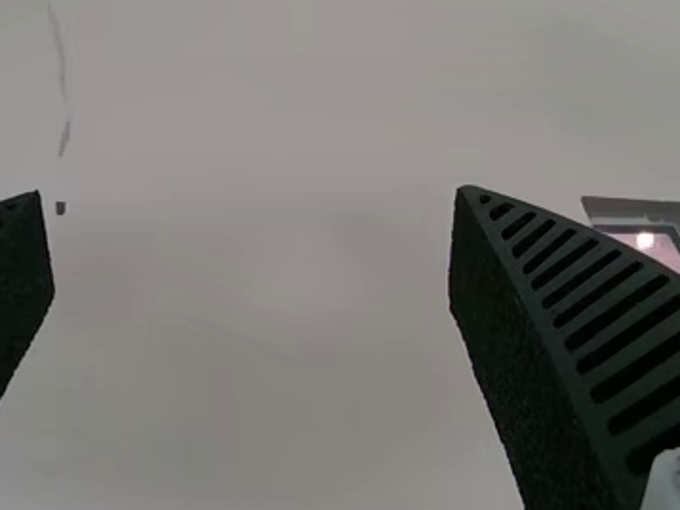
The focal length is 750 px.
The z-distance from the camera to the spot at pixel column 496, row 126 is 361 mm.
From the lens, the spot at pixel column 412, row 153 is about 337 mm away.
Between the spot at pixel column 496, row 126 and the spot at pixel column 412, row 153, the distance is 52 mm.
The picture puts the spot at pixel column 408, row 259 at a depth of 302 mm.
The depth at the spot at pixel column 614, row 170 is 365 mm.
Seen from the camera, the spot at pixel column 500, row 267 lies at a depth of 112 mm.
The spot at pixel column 29, row 147 lies at roughly 286 mm from the camera.
